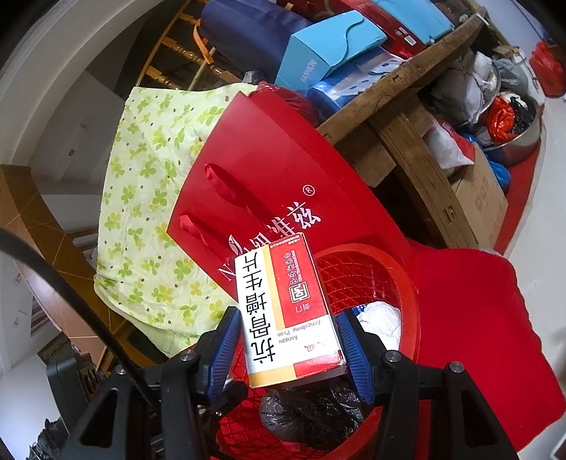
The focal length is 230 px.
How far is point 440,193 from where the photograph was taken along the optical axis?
415 mm

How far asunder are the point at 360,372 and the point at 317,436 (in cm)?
12.4

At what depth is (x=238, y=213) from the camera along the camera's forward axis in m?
0.318

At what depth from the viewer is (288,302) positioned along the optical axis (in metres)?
0.111

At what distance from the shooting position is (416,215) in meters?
0.497

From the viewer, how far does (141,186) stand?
3.524 ft

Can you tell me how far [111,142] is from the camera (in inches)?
95.91

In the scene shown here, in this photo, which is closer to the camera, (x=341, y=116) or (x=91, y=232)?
(x=341, y=116)

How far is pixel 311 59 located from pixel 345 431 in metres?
0.558

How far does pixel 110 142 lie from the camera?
2.408 m

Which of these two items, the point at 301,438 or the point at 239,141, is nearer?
the point at 301,438

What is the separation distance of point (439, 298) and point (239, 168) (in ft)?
0.976

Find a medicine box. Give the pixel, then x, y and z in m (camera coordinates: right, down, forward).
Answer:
[288,312], at (0.003, 0.041, 0.108)

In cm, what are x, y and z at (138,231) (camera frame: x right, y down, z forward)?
(-81.1, -1.0, 108.6)

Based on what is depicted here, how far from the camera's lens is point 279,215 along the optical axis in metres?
0.292

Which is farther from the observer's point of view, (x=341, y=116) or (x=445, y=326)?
(x=341, y=116)

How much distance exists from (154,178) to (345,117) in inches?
42.85

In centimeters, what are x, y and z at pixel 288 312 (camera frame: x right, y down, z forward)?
(0.3, 4.1, 10.8)
